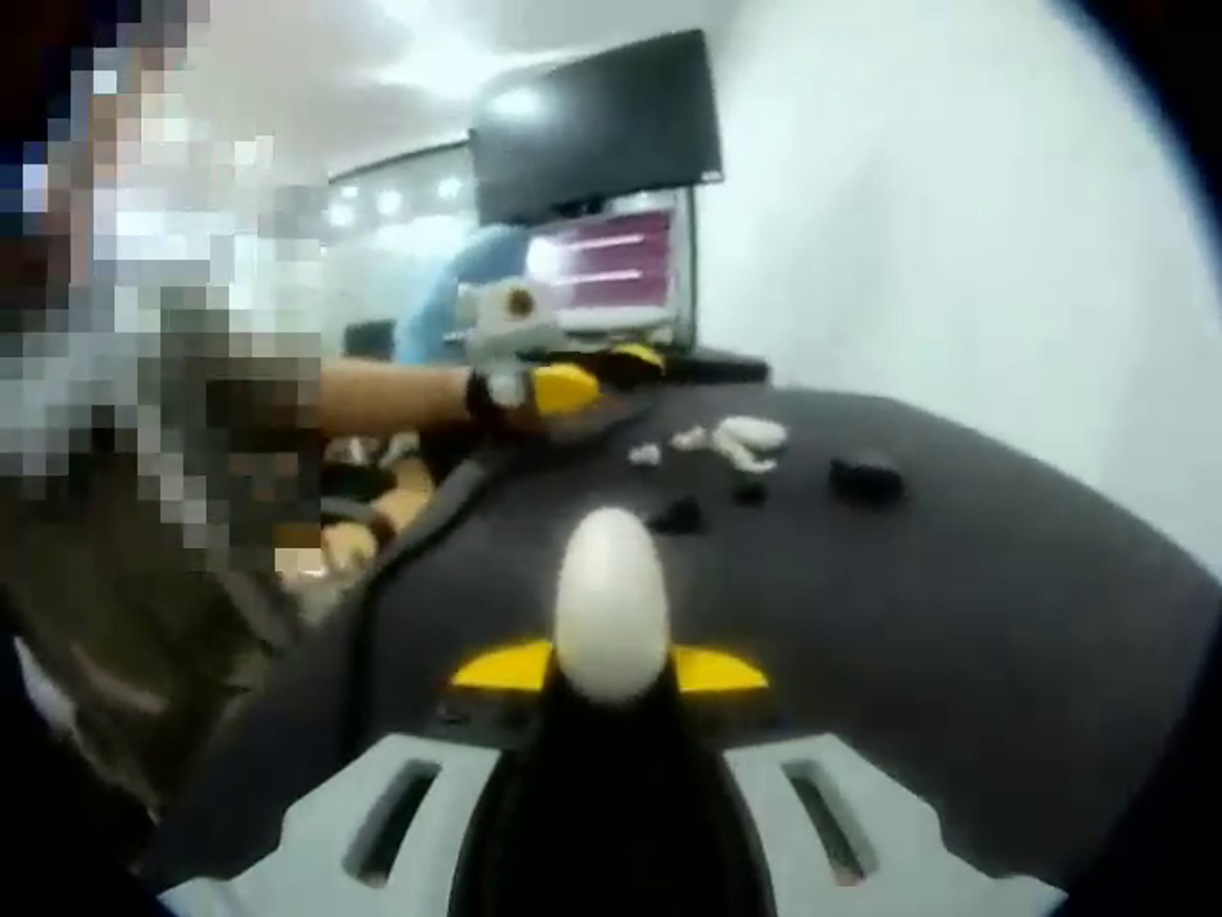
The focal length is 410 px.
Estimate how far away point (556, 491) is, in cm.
26.1
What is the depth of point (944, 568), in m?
0.150
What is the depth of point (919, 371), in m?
0.604
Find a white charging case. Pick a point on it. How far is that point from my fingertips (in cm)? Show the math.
Where the fingertips would meet: pixel (647, 626), depth ≈ 12.8 cm
White charging case: pixel (613, 604), depth ≈ 8.8 cm
Ahead = object depth - fingertip depth = 8.8 - 12.8 = -4.0 cm
Right of the fingertips ≈ -1.1 cm
Down from the fingertips ≈ -2.3 cm
Straight-line distance = √(ahead² + right² + down²) = √((-4.0)² + (-1.1)² + (-2.3)²) = 4.7 cm
